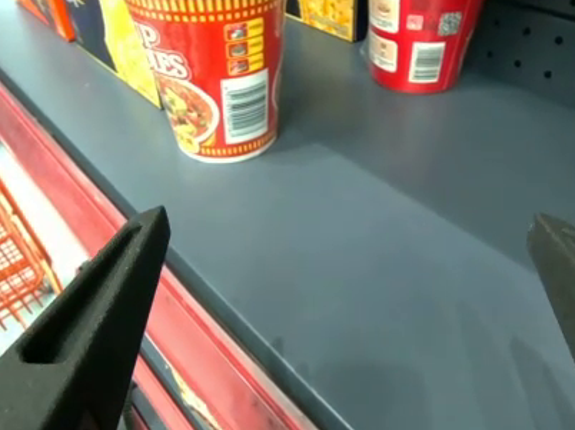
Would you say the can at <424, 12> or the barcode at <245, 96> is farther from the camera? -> can
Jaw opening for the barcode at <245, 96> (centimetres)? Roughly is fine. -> 2
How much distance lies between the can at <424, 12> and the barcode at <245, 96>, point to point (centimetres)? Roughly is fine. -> 13
